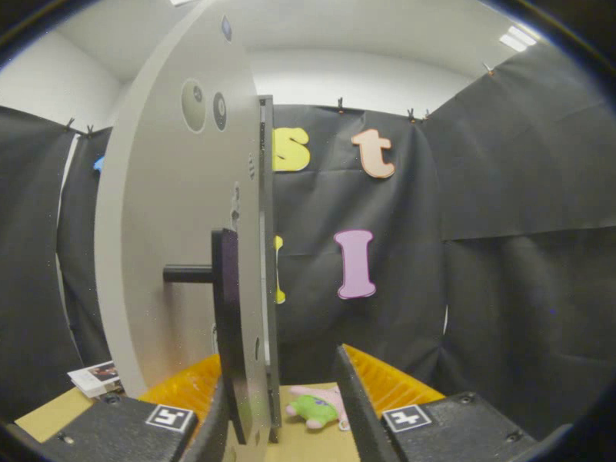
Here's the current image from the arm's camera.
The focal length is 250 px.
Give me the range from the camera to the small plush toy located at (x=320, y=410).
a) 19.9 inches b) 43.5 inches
a
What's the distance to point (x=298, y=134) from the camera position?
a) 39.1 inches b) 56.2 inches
a
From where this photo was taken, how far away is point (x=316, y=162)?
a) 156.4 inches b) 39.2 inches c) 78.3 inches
b
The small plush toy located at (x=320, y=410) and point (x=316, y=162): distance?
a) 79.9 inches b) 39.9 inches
b
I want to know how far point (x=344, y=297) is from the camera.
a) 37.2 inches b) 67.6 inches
a
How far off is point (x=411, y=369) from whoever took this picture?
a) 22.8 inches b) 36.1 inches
b
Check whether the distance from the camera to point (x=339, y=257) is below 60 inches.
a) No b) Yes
b
